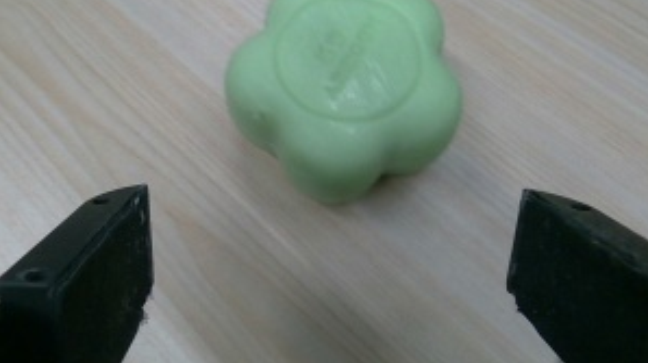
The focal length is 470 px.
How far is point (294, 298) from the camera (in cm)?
14.1
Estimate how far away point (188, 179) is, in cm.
15.3
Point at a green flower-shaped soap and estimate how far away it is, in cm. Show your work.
Location: (344, 94)
Endpoints: (272, 2), (429, 159)
Size in the image = sqrt((429 - 272)^2 + (159 - 2)^2) = 222 px
Real size ≈ 6.2 cm
Distance from the camera = focal length * real size / size in the image = 470 * 6.2 / 222 = 13.1 cm
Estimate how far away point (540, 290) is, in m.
0.086
